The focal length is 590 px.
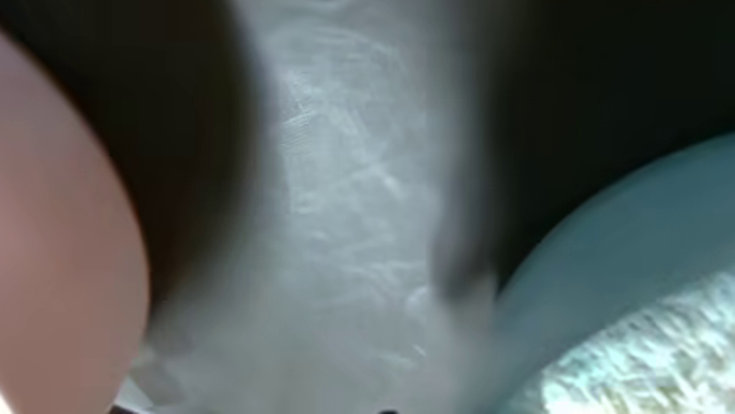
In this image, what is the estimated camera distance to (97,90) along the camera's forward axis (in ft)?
0.339

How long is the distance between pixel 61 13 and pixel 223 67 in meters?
0.027

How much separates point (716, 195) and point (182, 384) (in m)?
0.118

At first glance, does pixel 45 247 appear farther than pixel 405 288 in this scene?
No

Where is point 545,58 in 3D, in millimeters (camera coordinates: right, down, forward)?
(25, -21, 82)

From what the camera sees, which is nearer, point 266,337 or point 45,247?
point 45,247

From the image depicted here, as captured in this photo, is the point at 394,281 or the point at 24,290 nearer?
the point at 24,290

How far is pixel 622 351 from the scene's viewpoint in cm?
11.0

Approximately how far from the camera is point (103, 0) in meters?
0.095

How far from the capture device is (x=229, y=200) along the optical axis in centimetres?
10.8

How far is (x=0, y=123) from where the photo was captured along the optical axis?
8.6 cm

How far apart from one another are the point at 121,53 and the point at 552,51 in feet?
0.222

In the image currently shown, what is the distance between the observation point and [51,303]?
3.22 inches

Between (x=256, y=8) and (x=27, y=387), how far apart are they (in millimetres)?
60

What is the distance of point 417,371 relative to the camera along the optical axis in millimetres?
117

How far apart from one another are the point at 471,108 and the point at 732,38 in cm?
3.6

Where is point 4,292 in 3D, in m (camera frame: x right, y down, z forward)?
(-0.044, 0.011, 0.075)

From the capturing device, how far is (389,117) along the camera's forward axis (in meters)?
0.092

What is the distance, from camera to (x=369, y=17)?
86 millimetres

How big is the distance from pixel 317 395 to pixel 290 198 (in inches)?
1.92

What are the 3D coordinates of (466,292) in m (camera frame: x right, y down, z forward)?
(0.018, 0.016, 0.104)
